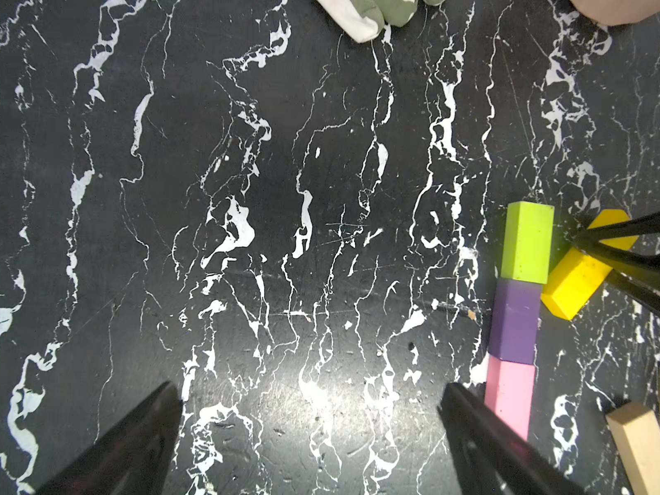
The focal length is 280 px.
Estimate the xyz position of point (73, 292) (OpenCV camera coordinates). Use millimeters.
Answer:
(-200, 33, 205)

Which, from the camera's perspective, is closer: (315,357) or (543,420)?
(315,357)

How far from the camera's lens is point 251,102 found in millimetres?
223

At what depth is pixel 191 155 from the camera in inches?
8.53

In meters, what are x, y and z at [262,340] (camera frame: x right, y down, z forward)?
(-0.055, 0.070, 0.222)

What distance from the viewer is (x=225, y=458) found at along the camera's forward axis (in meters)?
0.217

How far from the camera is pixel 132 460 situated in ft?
0.228

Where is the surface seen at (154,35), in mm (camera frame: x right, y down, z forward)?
(-143, -161, 215)

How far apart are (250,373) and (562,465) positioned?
275mm

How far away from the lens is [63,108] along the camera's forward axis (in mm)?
206

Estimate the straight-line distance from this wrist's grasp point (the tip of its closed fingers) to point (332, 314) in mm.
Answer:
133

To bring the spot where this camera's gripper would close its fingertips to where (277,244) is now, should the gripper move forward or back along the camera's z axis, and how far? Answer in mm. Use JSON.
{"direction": "forward", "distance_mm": 128}

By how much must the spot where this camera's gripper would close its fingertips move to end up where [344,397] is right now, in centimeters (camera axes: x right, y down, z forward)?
(1.6, 6.6, 13.3)

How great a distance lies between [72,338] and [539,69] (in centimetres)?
44.1

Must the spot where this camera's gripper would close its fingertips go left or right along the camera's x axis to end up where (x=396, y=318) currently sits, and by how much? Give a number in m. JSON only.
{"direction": "right", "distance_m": 0.059}

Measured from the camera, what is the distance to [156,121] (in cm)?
21.4

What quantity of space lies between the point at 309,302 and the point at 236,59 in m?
0.197

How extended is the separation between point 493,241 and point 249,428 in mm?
249

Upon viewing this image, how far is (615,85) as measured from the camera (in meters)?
0.259

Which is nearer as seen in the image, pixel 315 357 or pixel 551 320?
pixel 315 357

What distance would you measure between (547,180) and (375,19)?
0.641 ft

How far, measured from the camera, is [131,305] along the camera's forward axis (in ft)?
0.689

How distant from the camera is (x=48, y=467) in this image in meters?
0.201

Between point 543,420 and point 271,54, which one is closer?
point 271,54

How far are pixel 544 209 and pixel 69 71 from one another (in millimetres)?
395
